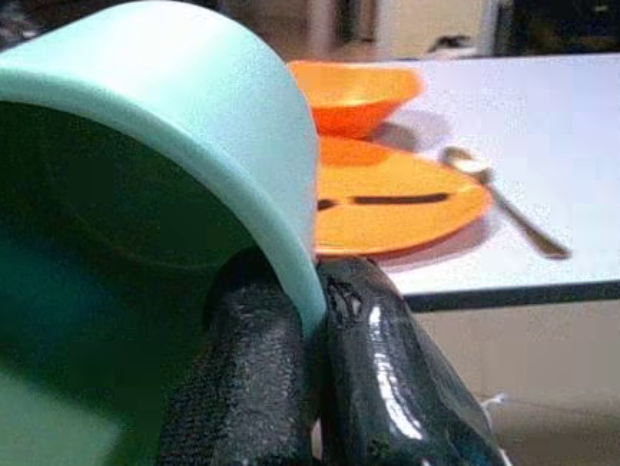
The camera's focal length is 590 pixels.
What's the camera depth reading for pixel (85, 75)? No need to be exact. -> approximately 67 millimetres
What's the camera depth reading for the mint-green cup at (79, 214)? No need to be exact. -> approximately 140 millimetres
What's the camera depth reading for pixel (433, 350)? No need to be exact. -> approximately 71 millimetres
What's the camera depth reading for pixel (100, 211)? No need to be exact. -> approximately 141 millimetres
